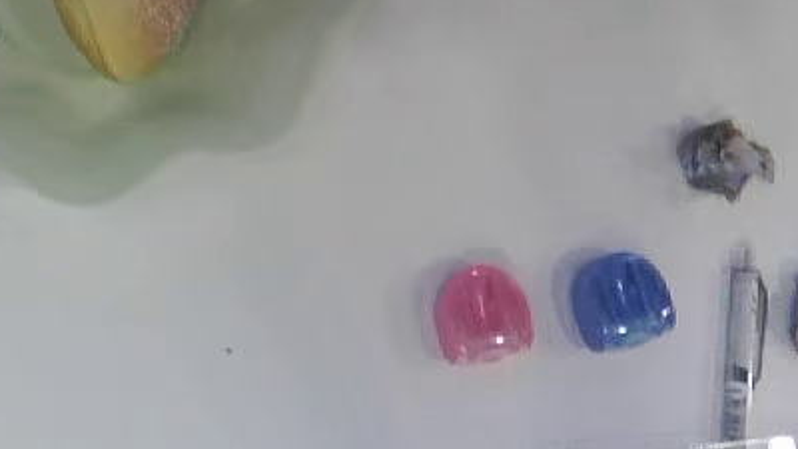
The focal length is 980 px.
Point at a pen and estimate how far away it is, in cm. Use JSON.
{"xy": [747, 304], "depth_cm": 41.8}
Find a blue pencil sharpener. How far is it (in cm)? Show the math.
Pixel: (623, 308)
Opposite edges: (575, 316), (667, 285)
Size in the image = √((667 - 575)² + (316 - 285)²) = 97 px
True size ≈ 3.9 cm
Distance from the camera = focal length × true size / size in the image = 980 × 3.9 / 97 = 39.4 cm
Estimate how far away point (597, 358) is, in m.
0.42
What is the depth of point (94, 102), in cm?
40.0
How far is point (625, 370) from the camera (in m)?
0.42
